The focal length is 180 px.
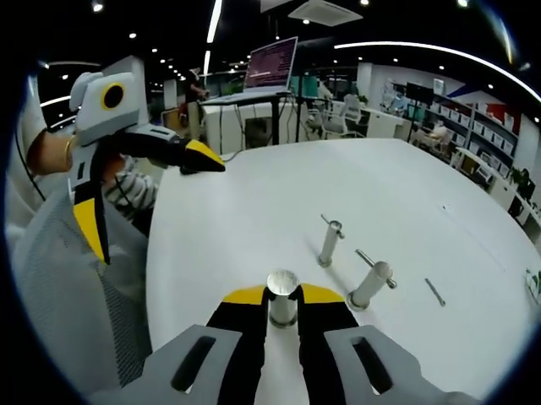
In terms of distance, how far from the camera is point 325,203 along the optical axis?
30.6 cm

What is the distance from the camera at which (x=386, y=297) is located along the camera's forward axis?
159 millimetres

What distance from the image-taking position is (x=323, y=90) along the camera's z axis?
340.9 cm

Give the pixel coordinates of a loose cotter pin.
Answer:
(435, 292)

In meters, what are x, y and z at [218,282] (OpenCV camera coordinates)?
(-0.068, 0.086, 0.182)

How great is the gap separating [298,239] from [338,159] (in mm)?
336

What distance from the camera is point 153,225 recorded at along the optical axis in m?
0.25

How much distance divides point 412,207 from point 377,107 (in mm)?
5962

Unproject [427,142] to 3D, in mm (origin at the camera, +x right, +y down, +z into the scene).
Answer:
(3288, -1426, 2760)

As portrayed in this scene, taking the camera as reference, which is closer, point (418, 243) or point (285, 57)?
point (418, 243)

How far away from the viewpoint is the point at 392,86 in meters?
3.64

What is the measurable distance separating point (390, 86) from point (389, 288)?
239.00 inches

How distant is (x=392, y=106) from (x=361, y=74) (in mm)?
2017

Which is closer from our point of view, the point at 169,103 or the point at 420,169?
the point at 420,169

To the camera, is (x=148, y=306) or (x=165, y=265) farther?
(x=165, y=265)

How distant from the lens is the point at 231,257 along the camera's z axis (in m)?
0.21

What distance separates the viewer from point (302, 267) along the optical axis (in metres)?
0.20

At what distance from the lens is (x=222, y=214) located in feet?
0.91
